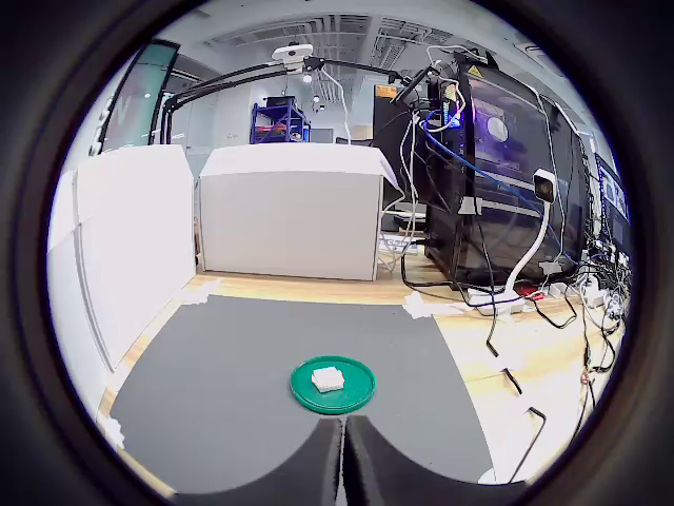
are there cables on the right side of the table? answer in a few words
yes, quite a few cables
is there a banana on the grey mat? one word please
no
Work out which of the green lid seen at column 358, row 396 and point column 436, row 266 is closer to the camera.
green lid seen at column 358, row 396
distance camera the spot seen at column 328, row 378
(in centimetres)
27.2
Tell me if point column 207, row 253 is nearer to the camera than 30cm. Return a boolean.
False
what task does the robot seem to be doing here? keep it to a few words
maybe picking or placing a small item
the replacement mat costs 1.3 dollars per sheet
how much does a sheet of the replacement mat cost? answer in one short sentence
it costs 1.3 dollars per sheet.
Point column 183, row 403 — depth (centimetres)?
21.6
